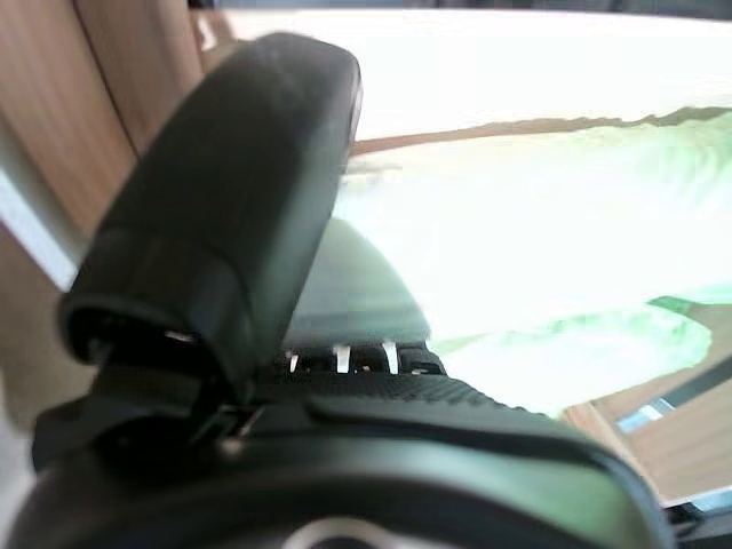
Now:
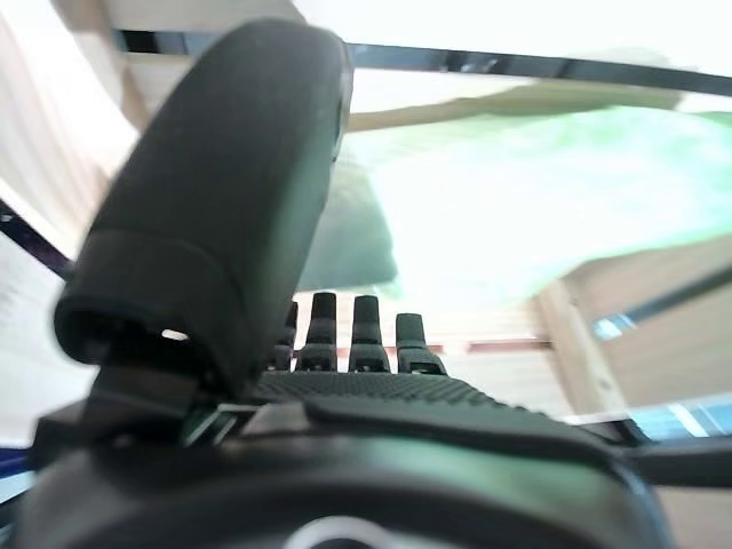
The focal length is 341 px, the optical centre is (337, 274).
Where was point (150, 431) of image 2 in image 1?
on the gripper
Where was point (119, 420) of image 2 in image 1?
on the gripper
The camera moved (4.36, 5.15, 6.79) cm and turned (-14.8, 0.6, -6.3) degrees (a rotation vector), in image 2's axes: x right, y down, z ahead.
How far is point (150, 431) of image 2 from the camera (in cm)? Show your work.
In image 1: it moves with the camera, so can't triangulate
Depth by eye ≈ 5.1 cm
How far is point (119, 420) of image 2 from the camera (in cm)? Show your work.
In image 1: it moves with the camera, so can't triangulate
Depth by eye ≈ 5.0 cm
